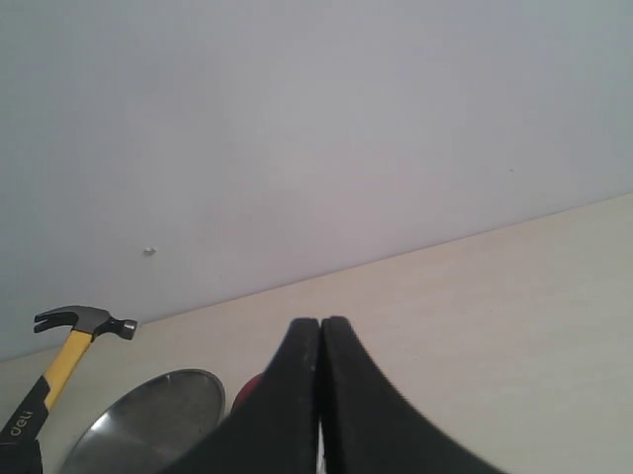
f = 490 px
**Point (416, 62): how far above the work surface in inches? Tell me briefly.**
It's 10.1 in up.

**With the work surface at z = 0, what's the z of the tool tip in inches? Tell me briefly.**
The drop is 11.7 in.

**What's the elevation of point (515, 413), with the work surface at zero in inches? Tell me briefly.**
It's 0.0 in up.

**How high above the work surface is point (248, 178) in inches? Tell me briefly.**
Its height is 7.3 in.

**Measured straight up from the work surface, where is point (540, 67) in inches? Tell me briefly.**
It's 7.9 in up.

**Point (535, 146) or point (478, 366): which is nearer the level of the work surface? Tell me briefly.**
Point (478, 366) is lower.

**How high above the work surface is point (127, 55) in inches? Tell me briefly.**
Its height is 15.4 in.

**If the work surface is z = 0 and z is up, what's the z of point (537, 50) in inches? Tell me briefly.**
Its height is 8.7 in.

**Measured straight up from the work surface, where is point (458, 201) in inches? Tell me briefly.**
Its height is 2.3 in.

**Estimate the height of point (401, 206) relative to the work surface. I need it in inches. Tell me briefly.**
It's 3.0 in up.

